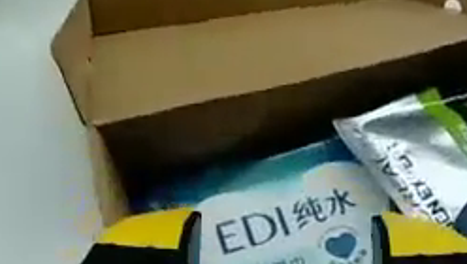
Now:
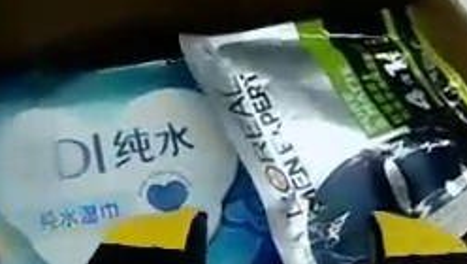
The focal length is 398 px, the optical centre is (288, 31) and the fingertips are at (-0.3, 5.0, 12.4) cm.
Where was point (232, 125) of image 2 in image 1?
[386, 184]
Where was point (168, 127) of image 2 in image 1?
[334, 192]
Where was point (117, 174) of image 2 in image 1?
[300, 234]
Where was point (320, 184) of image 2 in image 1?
[456, 217]
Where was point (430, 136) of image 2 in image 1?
out of view
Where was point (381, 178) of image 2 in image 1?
out of view
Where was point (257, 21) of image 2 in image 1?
[385, 97]
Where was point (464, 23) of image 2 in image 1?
out of view
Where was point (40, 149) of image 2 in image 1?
[232, 225]
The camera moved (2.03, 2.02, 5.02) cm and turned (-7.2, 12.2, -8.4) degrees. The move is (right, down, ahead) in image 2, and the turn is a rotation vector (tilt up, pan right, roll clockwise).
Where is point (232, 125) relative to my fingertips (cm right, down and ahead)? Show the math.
In image 1: (386, 184)
Lens distortion: too large to triangulate
Estimated depth ≈ 15.0 cm
Right of the camera = (x − centre x) × depth / focal length = (232 − 288) × 15.0 / 398 = -2.1 cm
Down from the camera = (y − centre y) × depth / focal length = (125 − 31) × 15.0 / 398 = 3.5 cm
Offset = (right, down, depth) − fingertips = (-2.1, 3.5, 15.0) − (-0.3, 5.0, 12.4) = (-1.8, -1.5, 2.6) cm
Between the fingers? no
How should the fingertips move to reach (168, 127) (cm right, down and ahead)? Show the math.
In image 1: (334, 192)
Lens distortion: too large to triangulate
Estimated depth ≈ 15.9 cm
Right of the camera ≈ -5.0 cm
Down from the camera ≈ 4.0 cm
Offset = (right, down, depth) − fingertips = (-5.0, 4.0, 15.9) − (-0.3, 5.0, 12.4) = (-4.7, -1.0, 3.5) cm
Between the fingers? no
